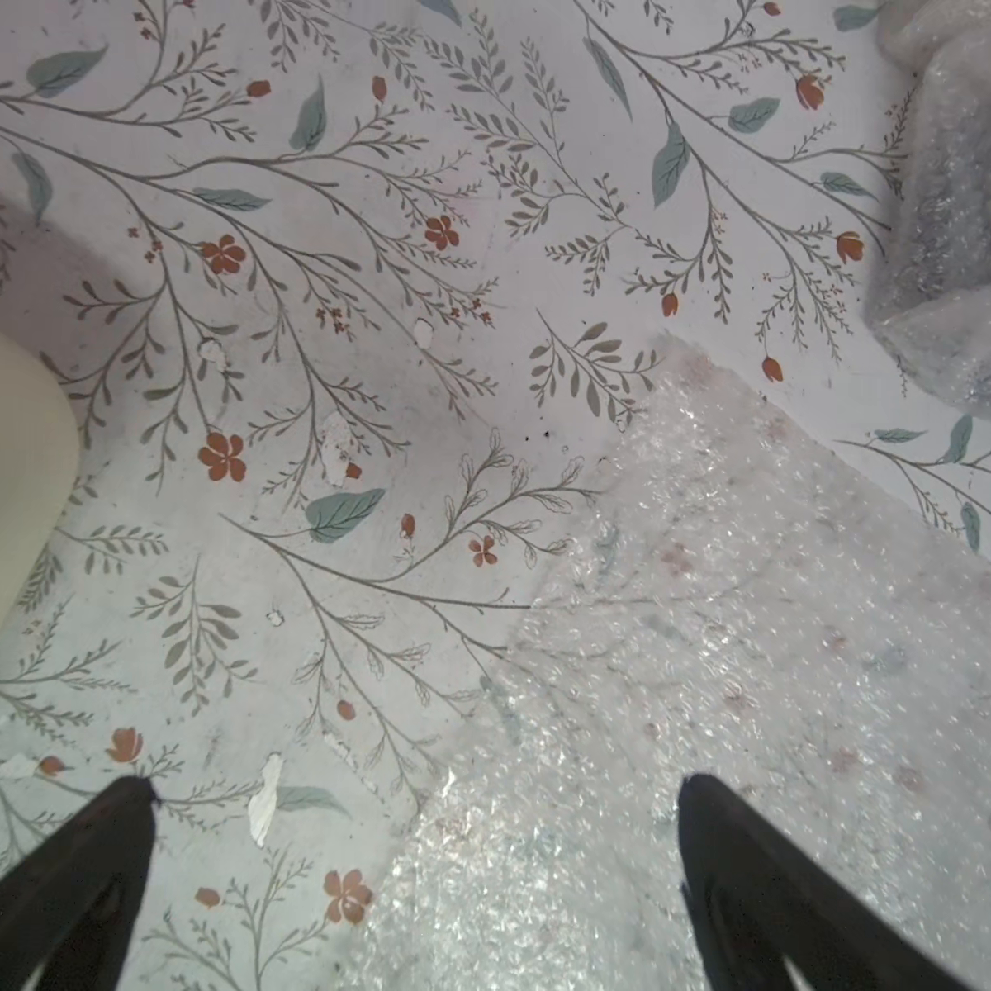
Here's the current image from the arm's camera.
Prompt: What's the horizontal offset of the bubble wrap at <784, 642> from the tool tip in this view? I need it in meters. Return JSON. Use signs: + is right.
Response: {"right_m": 0.148}

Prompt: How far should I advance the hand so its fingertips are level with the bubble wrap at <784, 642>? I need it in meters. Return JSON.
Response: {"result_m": 0.122}

